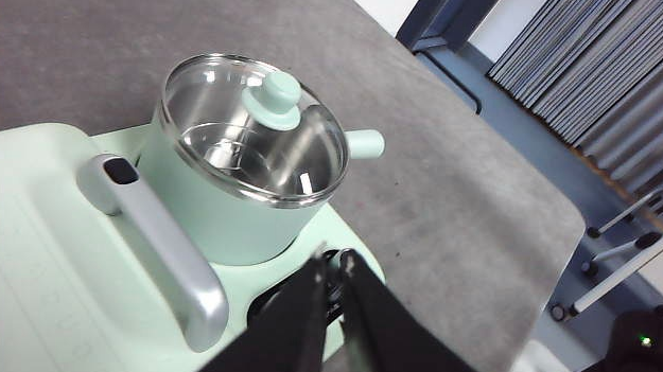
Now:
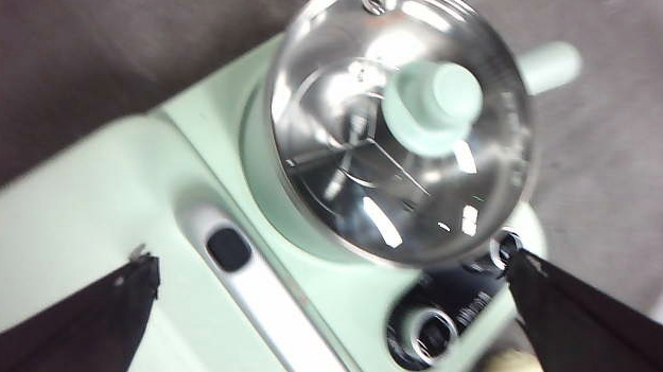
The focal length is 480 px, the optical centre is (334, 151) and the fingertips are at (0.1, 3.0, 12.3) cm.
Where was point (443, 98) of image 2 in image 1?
[278, 82]
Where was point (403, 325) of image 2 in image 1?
[261, 308]
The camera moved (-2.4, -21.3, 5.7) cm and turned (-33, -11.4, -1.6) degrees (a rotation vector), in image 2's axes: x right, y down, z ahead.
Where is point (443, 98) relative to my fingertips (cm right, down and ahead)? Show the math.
Same point in image 1: (278, 82)
Lens distortion: small
With the camera's turn undone = (278, 82) rotated by (33, 11.4, 1.6) degrees = (382, -270)
Shift in y = -270 - 98 = -368 px
Pixels from centre = -270 - 151 = -421 px
Depth = (focal length · move down - pixels from centre · move ahead) / shift = (480 · (-21.3) - (-421) · 5.7) / (-368) = (-10224 - (-2399.7)) / (-368) = -7824.3 / (-368) = 21.3 cm
Right of the camera = (x - centre x) · depth / focal length = (443 - 334) · 21.3 / 480 = 4.8 cm
Down from the camera = (y - centre y) · depth / focal length = (98 - 151) · 21.3 / 480 = -2.4 cm
From the fingertips = (right, down, depth) - fingertips = (4.8, -2.4, 21.3) - (0.1, 3.0, 12.3) = (4.7, -5.4, 9.0) cm
Would the fingertips close on that exact spot? no
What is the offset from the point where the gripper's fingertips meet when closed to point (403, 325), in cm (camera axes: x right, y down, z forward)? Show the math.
Same point in image 1: (261, 308)
Lens distortion: small
With the camera's turn undone = (261, 308) rotated by (33, 11.4, 1.6) degrees = (360, 22)
Shift in y = 22 - 325 = -303 px
Pixels from centre = 22 - 151 = -129 px
Depth = (focal length · move down - pixels from centre · move ahead) / shift = (480 · (-21.3) - (-129) · 5.7) / (-303) = (-10224 - (-735.3)) / (-303) = -9488.7 / (-303) = 31.3 cm
Right of the camera = (x - centre x) · depth / focal length = (403 - 334) · 31.3 / 480 = 4.5 cm
Down from the camera = (y - centre y) · depth / focal length = (325 - 151) · 31.3 / 480 = 11.3 cm
From the fingertips = (right, down, depth) - fingertips = (4.5, 11.3, 31.3) - (0.1, 3.0, 12.3) = (4.4, 8.3, 19.0) cm
Would the fingertips close on that exact spot? no
